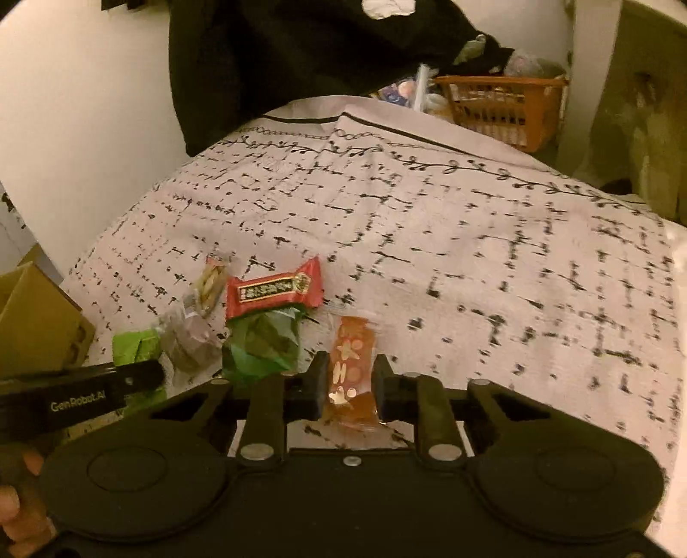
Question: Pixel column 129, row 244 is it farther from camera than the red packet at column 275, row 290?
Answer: yes

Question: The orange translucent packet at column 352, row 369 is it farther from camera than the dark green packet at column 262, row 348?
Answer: no

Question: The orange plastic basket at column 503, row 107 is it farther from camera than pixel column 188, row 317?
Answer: yes

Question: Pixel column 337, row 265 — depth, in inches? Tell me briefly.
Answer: The camera is separated from pixel column 337, row 265 by 8.2 inches.

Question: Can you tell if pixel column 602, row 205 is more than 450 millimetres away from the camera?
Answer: no

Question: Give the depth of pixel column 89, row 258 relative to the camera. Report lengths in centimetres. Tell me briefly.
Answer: From the lens, pixel column 89, row 258 is about 30.7 centimetres away.

